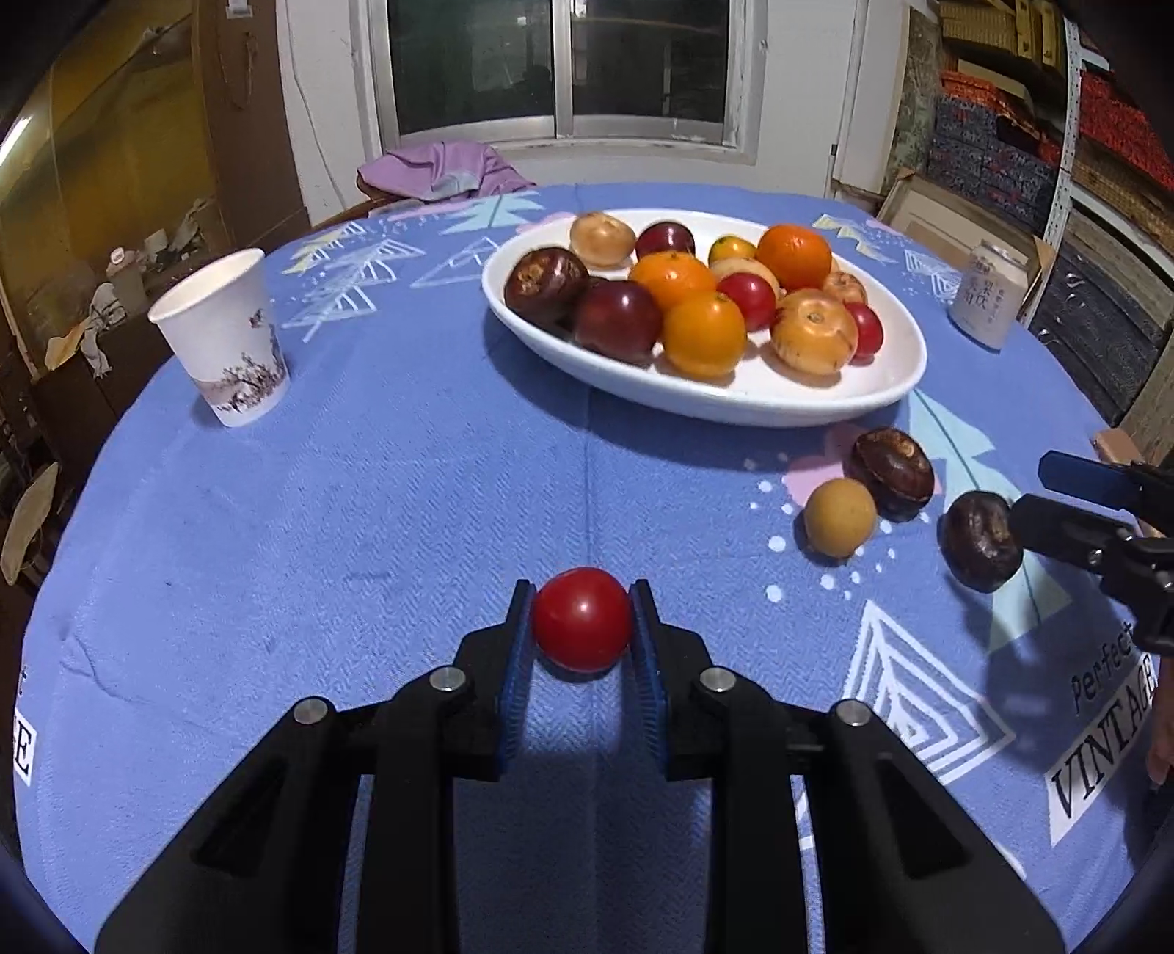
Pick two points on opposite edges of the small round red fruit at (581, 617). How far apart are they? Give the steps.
Actual size ≈ 2.9 cm
Endpoints: (581, 566), (581, 674)
Size in pixels = 674 - 566 = 108 px
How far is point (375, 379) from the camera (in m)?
0.219
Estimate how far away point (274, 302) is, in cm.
30.9
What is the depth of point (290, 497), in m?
0.166
